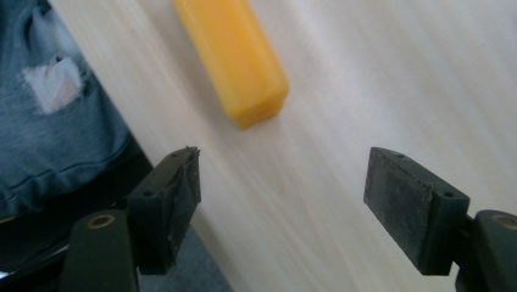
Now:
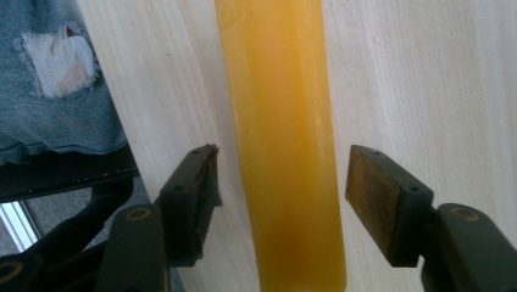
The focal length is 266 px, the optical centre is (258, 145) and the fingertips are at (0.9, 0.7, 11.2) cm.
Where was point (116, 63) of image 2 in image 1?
[96, 51]
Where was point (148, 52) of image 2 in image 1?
[118, 35]
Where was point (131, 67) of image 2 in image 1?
[109, 52]
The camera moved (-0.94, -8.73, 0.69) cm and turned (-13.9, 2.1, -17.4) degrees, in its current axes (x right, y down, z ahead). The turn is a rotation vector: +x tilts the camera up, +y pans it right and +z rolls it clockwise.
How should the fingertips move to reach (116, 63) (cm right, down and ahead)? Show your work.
Match in image 1: (96, 51)
Lens distortion: small
With the camera's turn undone = (96, 51) rotated by (13.9, -2.1, 17.4) degrees = (109, -90)
Parallax in y = -90 - 63 = -153 px
Pixels from centre = -90 - 145 = -235 px
Depth = (focal length · move down - pixels from centre · move ahead) / parallax = (266 · (-8.73) - (-235) · 0.69) / (-153) = (-2322.18 - (-162.15)) / (-153) = -2160.03 / (-153) = 14.1 cm
Right of the camera = (x - centre x) · depth / focal length = (116 - 258) · 14.1 / 266 = -7.5 cm
Down from the camera = (y - centre y) · depth / focal length = (63 - 145) · 14.1 / 266 = -4.3 cm
Offset = (right, down, depth) - fingertips = (-7.5, -4.3, 14.1) - (0.9, 0.7, 11.2) = (-8.4, -5.0, 2.9) cm
Would closing now pinch that exact spot? no
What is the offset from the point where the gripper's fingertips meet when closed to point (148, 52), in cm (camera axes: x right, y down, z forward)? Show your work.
Match in image 1: (118, 35)
Lens distortion: small
With the camera's turn undone = (118, 35) rotated by (13.9, -2.1, 17.4) degrees = (138, -102)
Parallax in y = -102 - 52 = -154 px
Pixels from centre = -102 - 145 = -247 px
Depth = (focal length · move down - pixels from centre · move ahead) / parallax = (266 · (-8.73) - (-247) · 0.69) / (-154) = (-2322.18 - (-170.43)) / (-154) = -2151.75 / (-154) = 14.0 cm
Right of the camera = (x - centre x) · depth / focal length = (148 - 258) · 14.0 / 266 = -5.8 cm
Down from the camera = (y - centre y) · depth / focal length = (52 - 145) · 14.0 / 266 = -4.9 cm
Offset = (right, down, depth) - fingertips = (-5.8, -4.9, 14.0) - (0.9, 0.7, 11.2) = (-6.7, -5.6, 2.8) cm
Would closing now pinch that exact spot? no
